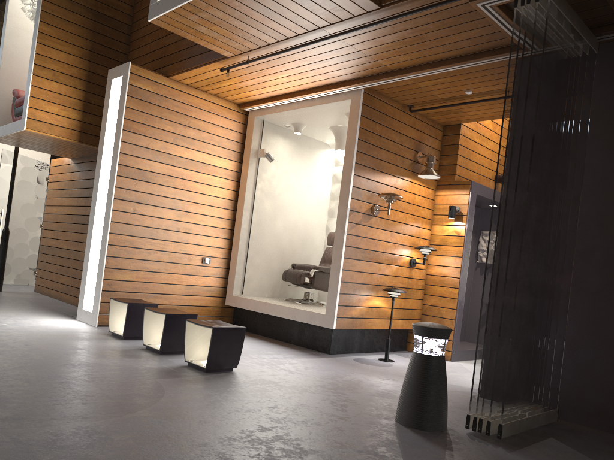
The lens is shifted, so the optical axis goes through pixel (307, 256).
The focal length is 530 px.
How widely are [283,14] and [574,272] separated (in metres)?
3.21

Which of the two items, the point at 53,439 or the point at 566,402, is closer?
the point at 53,439

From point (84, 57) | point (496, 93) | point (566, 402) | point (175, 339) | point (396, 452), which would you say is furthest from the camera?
point (84, 57)

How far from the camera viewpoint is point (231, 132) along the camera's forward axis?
284 inches

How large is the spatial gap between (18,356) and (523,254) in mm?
3829

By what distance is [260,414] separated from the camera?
3402 mm

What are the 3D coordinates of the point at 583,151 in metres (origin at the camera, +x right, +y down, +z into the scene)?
(2.12, -0.80, 4.07)

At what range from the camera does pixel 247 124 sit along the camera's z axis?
24.0 ft

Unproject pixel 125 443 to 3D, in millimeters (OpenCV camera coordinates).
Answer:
(-895, 924, 2621)

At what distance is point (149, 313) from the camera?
5193 millimetres

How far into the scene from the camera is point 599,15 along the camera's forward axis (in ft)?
12.8

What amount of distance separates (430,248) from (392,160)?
46.9 inches

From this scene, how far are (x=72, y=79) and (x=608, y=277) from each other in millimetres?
6477

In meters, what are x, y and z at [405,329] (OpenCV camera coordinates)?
(1.33, 0.99, 7.15)

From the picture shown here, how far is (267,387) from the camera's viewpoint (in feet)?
13.6

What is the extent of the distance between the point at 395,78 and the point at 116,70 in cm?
335

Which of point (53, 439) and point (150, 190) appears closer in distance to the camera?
point (53, 439)

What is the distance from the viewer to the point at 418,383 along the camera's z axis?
3520 mm

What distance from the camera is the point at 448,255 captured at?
22.6ft

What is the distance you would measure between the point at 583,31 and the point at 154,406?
13.1 feet

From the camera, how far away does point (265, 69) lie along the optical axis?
5.80 metres

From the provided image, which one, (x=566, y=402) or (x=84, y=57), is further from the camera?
(x=84, y=57)

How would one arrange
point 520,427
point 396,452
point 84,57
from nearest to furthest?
point 396,452
point 520,427
point 84,57
